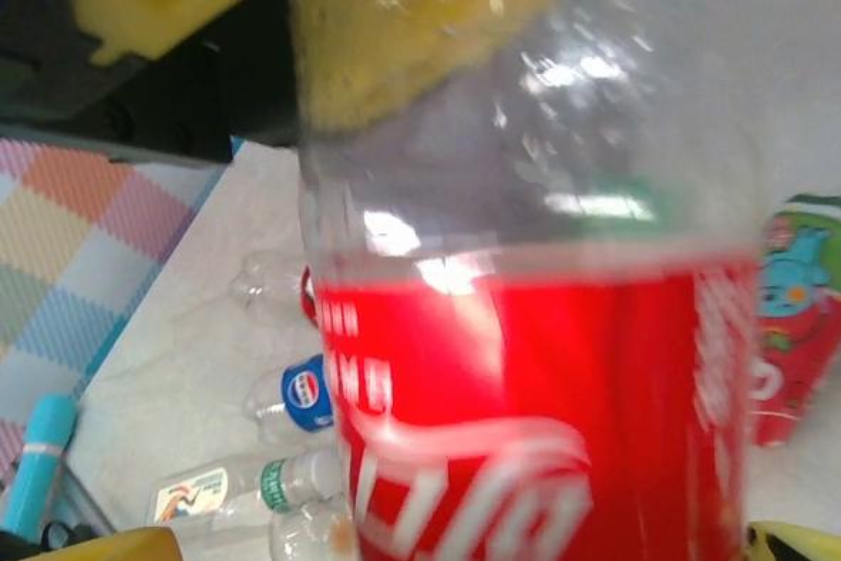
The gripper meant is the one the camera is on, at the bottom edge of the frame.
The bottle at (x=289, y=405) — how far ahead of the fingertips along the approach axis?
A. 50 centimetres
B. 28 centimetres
B. 28 centimetres
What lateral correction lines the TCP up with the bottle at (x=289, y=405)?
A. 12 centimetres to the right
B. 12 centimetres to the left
B. 12 centimetres to the left
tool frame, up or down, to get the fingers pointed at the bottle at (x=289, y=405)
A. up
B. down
B. down
